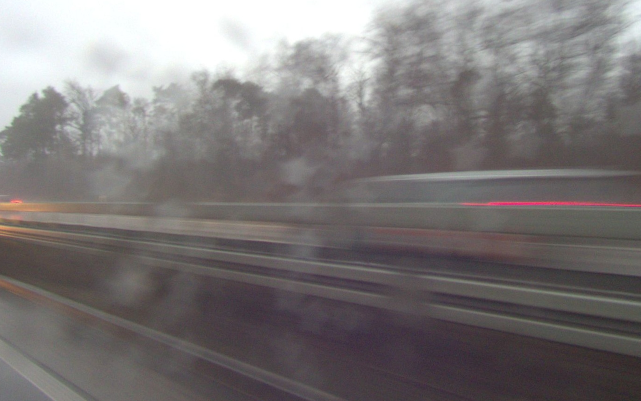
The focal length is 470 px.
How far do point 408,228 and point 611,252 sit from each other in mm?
1437

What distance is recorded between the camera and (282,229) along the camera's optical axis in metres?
4.72

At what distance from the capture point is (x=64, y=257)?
10.7 metres

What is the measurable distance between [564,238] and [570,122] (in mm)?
26437

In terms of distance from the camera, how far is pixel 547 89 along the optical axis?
29.2 m

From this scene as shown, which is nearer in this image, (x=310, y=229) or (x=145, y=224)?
(x=310, y=229)

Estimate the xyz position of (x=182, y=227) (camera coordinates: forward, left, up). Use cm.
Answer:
(604, 177, -33)

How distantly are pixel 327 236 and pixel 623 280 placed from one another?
2361mm

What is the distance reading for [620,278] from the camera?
3.23 m

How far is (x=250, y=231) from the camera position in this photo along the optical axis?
516cm

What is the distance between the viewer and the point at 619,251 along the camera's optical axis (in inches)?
110

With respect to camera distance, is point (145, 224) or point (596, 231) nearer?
point (596, 231)

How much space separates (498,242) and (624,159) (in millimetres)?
3306

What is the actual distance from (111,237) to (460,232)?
6951 millimetres

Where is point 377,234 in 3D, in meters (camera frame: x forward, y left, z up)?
(3.98, -0.49, -0.28)

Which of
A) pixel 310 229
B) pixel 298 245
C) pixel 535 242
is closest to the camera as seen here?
pixel 535 242

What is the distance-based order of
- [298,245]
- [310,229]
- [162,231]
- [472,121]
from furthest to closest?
[472,121], [298,245], [162,231], [310,229]

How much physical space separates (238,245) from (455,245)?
33.3ft

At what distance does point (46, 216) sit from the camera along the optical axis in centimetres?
1017

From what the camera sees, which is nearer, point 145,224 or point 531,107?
point 145,224

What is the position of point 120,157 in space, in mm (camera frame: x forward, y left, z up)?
(71272, 30346, 6442)

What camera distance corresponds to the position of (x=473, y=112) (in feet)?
91.4

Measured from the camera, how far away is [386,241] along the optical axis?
154 inches
